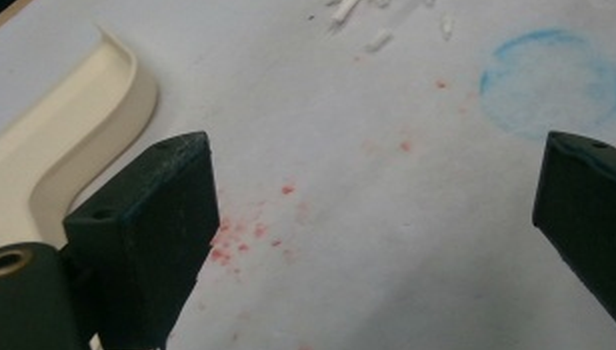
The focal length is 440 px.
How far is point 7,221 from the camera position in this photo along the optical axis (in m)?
0.22

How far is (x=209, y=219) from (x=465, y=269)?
7.2 cm

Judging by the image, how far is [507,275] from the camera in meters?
0.11

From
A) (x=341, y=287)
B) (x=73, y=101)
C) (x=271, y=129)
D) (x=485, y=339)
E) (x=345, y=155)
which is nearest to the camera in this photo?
(x=485, y=339)

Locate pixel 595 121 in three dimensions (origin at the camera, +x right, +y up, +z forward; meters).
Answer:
(0.090, 0.017, 0.127)

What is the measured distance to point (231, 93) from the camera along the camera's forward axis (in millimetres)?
208

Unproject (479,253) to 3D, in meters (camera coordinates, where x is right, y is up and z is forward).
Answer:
(0.050, -0.023, 0.121)

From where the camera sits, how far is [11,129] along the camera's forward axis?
0.27 meters

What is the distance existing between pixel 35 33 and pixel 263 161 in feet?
0.86

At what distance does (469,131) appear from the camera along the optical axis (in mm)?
144

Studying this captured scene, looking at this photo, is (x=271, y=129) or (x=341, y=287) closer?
(x=341, y=287)

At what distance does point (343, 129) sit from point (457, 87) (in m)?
0.04

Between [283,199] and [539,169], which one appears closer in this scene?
[539,169]

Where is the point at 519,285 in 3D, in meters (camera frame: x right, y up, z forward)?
(0.057, -0.030, 0.112)

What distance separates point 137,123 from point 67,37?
15.0 centimetres

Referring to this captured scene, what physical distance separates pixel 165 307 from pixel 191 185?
2.6cm

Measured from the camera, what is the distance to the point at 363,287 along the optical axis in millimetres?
130

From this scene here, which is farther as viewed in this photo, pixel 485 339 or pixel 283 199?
pixel 283 199

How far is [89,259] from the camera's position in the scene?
0.07 metres

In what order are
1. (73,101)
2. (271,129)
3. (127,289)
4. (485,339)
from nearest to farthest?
1. (127,289)
2. (485,339)
3. (271,129)
4. (73,101)

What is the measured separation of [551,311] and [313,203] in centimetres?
8.3

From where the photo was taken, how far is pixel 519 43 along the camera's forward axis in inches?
6.09

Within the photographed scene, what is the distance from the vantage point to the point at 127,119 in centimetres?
20.8
